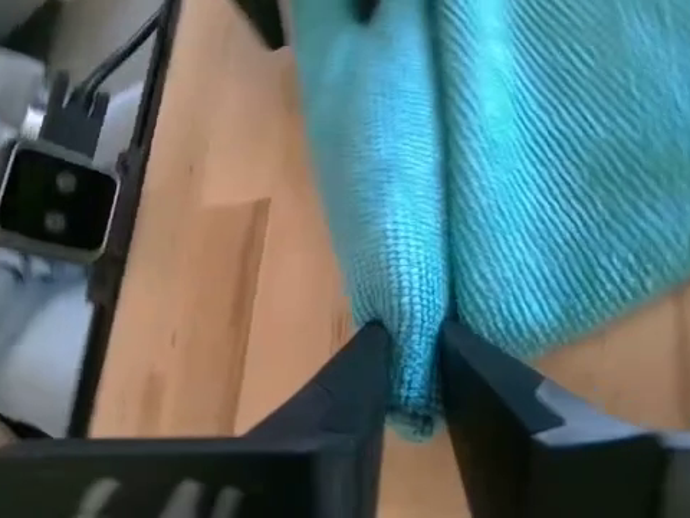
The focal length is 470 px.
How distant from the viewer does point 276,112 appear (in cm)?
17.9

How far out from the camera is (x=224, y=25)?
0.216 m

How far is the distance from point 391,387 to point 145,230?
165 millimetres

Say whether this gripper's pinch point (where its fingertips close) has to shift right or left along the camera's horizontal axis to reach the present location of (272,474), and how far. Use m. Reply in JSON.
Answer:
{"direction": "left", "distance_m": 0.021}

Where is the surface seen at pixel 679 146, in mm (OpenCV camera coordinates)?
(68, -23, 90)

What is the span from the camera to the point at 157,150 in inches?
8.95

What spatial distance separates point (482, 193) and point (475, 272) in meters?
0.019

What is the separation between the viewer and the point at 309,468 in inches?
1.35

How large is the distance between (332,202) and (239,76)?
4.15 inches

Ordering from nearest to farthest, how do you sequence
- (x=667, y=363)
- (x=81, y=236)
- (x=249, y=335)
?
1. (x=667, y=363)
2. (x=249, y=335)
3. (x=81, y=236)

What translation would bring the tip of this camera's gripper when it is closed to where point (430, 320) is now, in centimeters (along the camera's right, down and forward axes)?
(0.2, -0.6, -1.1)

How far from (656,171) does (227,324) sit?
0.138m

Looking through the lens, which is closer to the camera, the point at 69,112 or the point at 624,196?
the point at 624,196

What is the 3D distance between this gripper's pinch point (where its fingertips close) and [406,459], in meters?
0.033

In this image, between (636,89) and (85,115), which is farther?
(85,115)

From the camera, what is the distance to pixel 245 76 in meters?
0.196

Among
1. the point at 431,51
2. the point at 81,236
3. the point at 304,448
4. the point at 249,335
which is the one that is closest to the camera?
the point at 304,448

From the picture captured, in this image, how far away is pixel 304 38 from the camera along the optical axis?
0.151 meters

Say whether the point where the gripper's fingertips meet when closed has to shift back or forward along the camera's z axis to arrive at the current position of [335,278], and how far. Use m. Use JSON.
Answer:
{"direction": "forward", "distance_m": 0.035}

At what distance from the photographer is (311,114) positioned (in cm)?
14.1

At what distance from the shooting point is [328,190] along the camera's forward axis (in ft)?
0.418

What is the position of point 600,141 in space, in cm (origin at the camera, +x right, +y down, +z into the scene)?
(5.6, -2.6, 9.9)

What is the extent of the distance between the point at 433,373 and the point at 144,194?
7.15 inches

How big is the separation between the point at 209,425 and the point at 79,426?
9.4cm

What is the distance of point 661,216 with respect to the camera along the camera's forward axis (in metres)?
0.089

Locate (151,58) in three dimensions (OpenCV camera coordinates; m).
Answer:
(-0.101, -0.105, 0.248)
